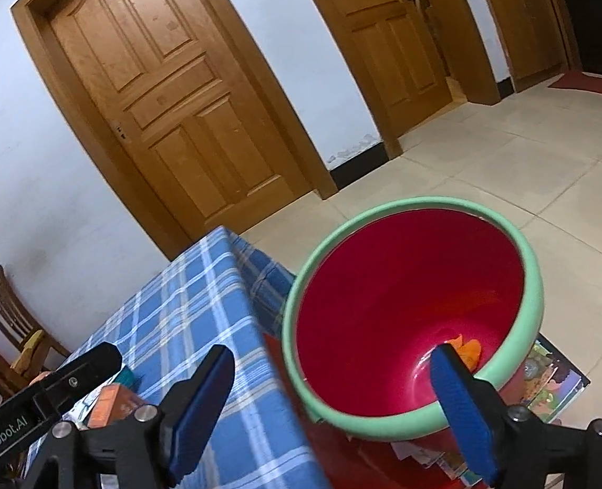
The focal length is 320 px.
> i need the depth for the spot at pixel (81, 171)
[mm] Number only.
1336
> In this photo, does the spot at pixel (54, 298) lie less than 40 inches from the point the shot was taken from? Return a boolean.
false
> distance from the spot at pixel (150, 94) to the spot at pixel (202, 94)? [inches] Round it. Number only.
12
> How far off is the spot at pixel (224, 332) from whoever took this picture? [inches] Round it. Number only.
12
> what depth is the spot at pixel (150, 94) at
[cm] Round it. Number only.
149
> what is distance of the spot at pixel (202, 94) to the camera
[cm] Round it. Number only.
156
